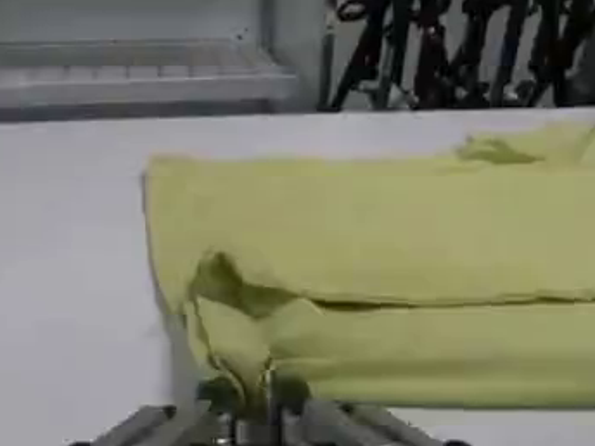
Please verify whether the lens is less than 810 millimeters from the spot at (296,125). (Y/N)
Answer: Y
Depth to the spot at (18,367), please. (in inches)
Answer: 8.9 inches
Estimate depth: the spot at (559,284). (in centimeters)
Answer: 31.4 centimeters
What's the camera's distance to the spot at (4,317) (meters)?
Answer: 0.257 meters
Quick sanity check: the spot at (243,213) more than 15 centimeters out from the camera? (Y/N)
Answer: Y
